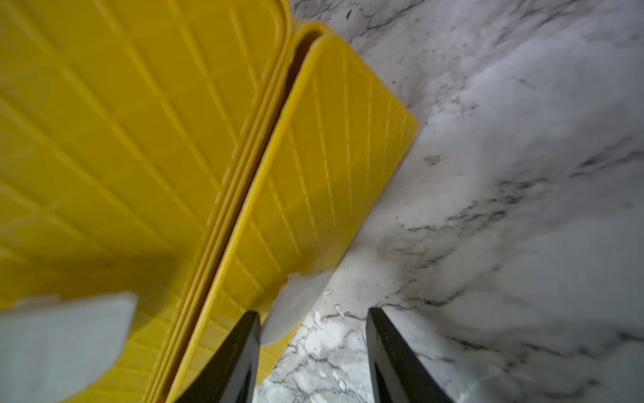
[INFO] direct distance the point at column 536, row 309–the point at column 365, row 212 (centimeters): 6.8
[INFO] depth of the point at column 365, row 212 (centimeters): 11.4
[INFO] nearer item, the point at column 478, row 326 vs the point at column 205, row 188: point at column 205, row 188
